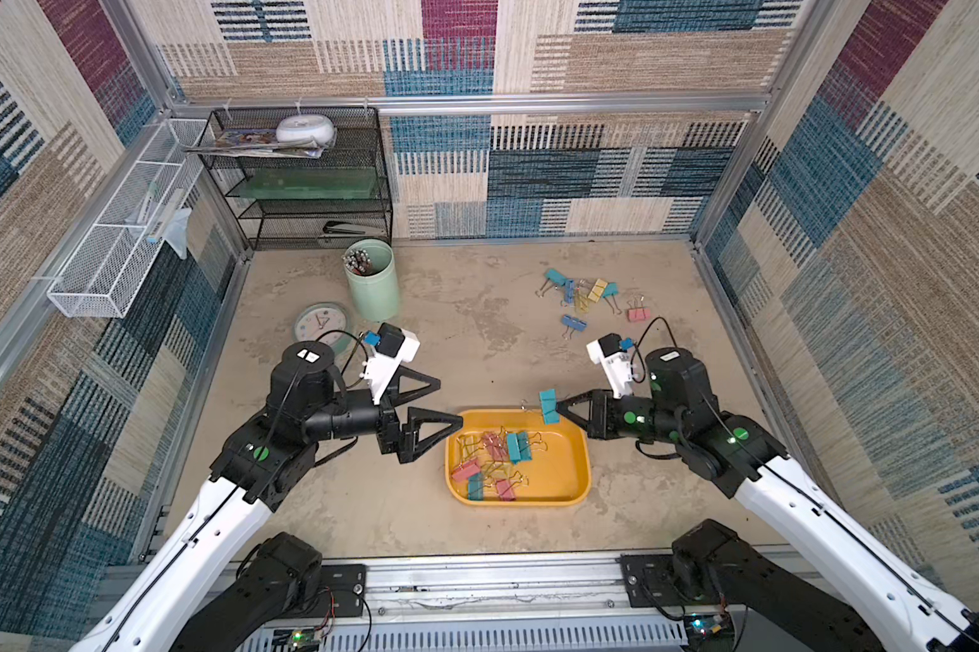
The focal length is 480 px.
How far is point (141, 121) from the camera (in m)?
0.89
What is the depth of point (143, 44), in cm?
84.5
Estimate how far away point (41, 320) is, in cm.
62.6
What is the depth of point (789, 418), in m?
0.97
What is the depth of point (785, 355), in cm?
97.0
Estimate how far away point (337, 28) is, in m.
0.85
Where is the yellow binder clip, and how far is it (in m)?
(469, 445), 0.878 m
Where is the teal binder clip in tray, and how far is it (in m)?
(476, 481), 0.836 m
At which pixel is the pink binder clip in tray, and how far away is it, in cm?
(463, 472), 84.4 cm
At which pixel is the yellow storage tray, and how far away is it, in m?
(476, 419), 0.923 m
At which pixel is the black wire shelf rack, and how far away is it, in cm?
(291, 178), 102.2 cm
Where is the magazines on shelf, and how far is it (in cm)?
(250, 141), 93.6 cm
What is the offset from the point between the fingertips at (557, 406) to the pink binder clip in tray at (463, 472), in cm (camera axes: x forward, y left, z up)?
9.7, 14.4, -14.1
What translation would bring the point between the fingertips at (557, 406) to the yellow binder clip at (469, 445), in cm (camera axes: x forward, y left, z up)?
13.2, 13.1, -10.3
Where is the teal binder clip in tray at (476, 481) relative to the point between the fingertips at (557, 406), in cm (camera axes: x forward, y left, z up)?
9.0, 12.2, -15.3
